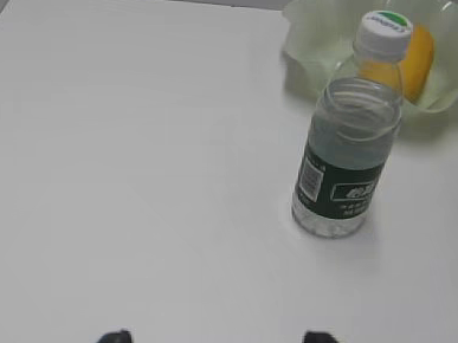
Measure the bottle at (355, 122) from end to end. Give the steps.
Actual span ≈ 17.1 cm
Opposite edges: (318, 235), (392, 12)
Span in the image = √((392 − 318)² + (235 − 12)²) = 235 px
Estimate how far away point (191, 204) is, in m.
0.474
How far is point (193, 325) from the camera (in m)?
0.399
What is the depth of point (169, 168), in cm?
50.1
